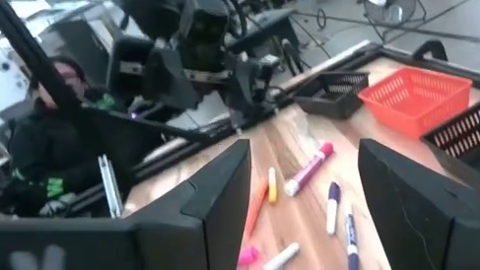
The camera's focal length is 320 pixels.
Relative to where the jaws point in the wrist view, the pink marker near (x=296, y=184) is 0.254 m down.
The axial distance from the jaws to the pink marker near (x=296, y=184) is 0.327 m.
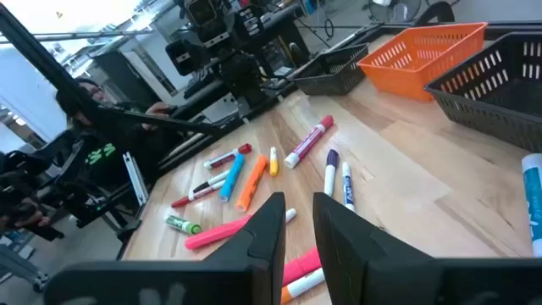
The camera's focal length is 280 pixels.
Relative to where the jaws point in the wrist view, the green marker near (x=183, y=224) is 0.210 m down.
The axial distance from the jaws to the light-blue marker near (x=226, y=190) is 0.321 m.
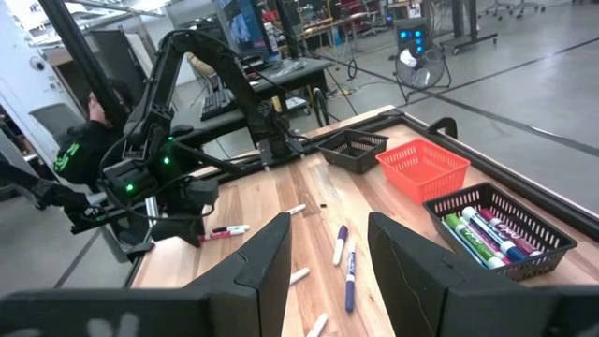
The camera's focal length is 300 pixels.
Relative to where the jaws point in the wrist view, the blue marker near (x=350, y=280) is 0.250 m down.
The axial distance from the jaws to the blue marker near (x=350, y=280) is 0.262 m.
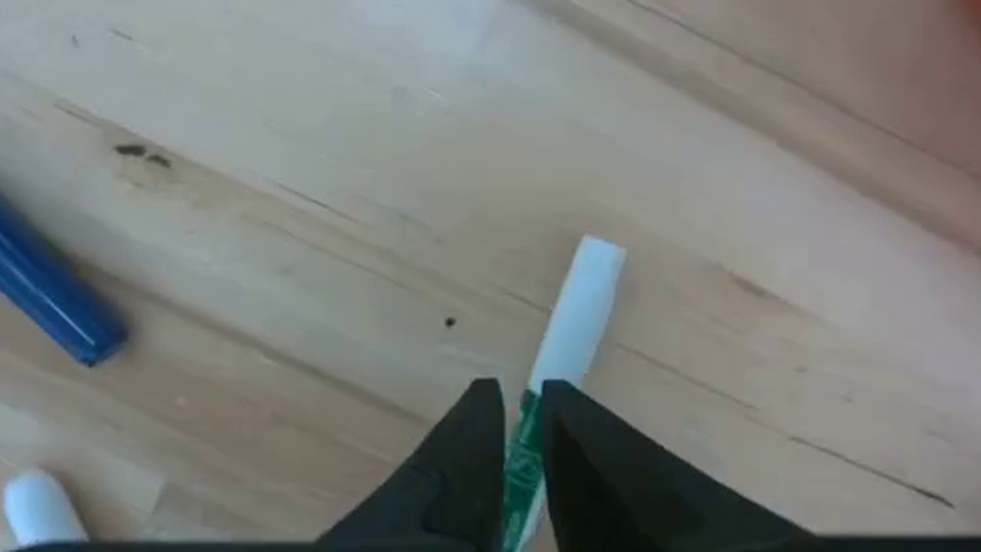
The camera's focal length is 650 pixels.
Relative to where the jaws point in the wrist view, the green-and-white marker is 0.013 m up.
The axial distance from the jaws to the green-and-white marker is 0.013 m.
